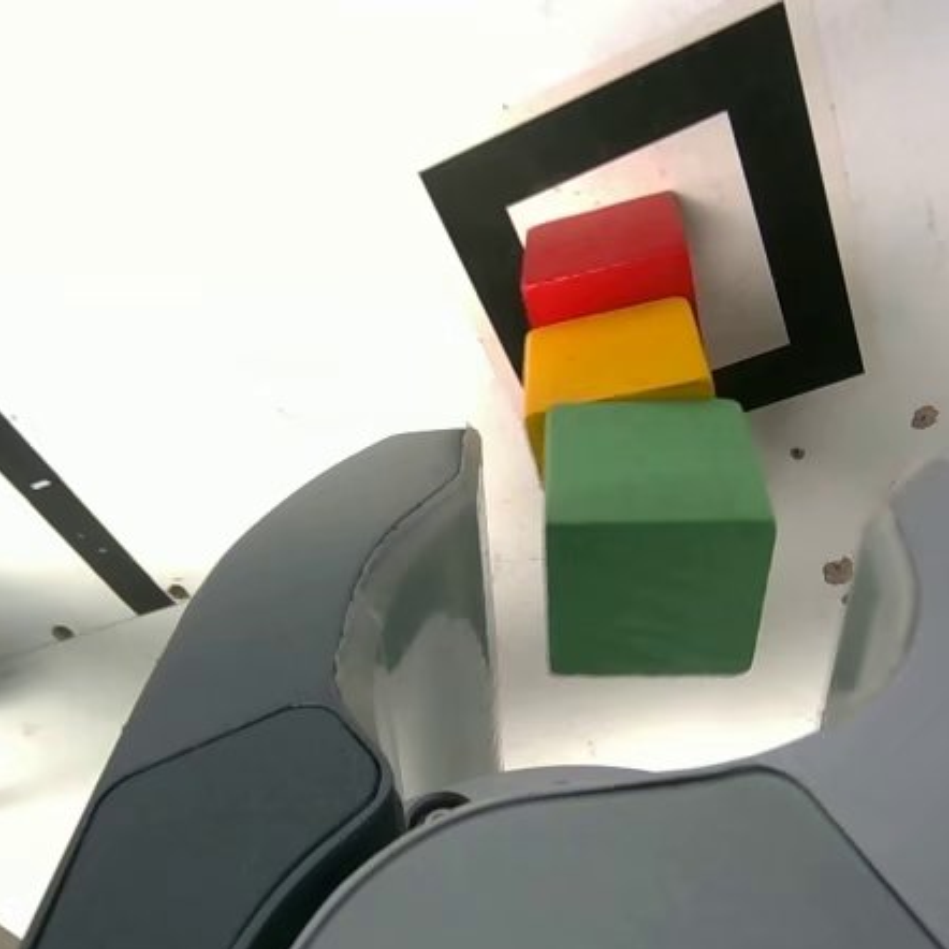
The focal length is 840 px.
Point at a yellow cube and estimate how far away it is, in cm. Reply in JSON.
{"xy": [640, 353], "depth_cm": 17.6}
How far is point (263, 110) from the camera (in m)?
0.221
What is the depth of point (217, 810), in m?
0.068
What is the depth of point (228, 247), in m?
0.245
